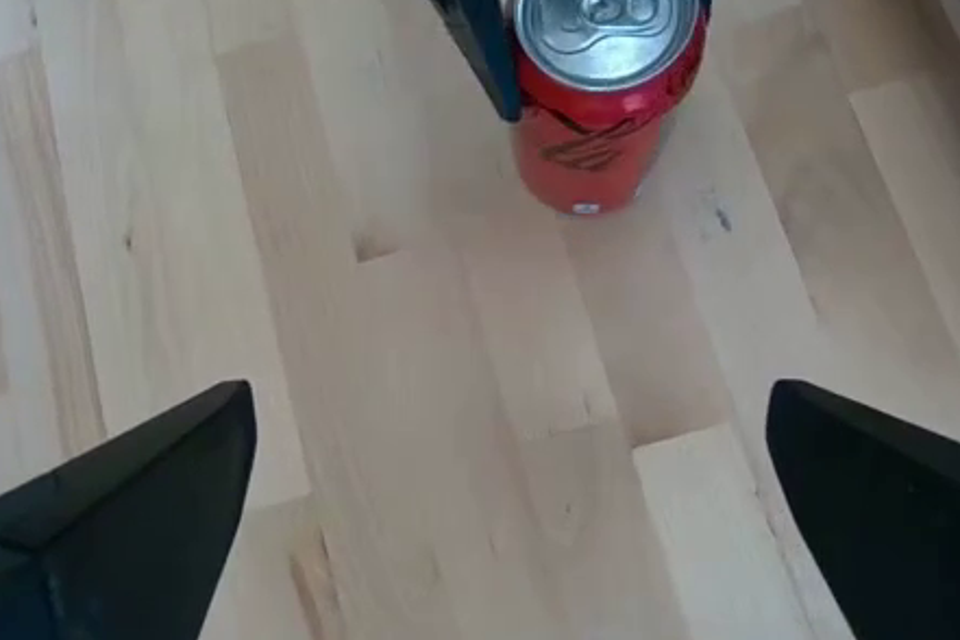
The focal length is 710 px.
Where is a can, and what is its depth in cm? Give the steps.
Location: (608, 16)
Edge pixels: (518, 72), (697, 66)
Span in the image = √((697 - 518)² + (72 - 66)²) = 179 px
Real span ≈ 5.3 cm
Distance = focal length × real span / span in the image = 710 × 5.3 / 179 = 21.0 cm
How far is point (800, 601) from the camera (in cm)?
28.6
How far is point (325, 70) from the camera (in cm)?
35.4
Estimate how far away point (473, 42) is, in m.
0.206
